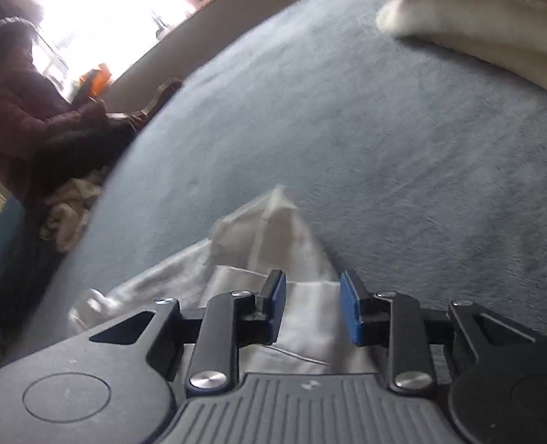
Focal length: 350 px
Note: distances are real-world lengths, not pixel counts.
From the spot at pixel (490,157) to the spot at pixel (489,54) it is 10.7 centimeters.
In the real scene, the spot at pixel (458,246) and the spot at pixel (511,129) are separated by 8.1 centimeters, point to point.
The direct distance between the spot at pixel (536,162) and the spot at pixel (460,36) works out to 14.4 centimeters.
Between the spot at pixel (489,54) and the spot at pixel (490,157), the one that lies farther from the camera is the spot at pixel (489,54).
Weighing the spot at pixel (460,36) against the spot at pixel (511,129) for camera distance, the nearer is the spot at pixel (511,129).
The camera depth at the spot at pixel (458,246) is 14.2 centimeters.
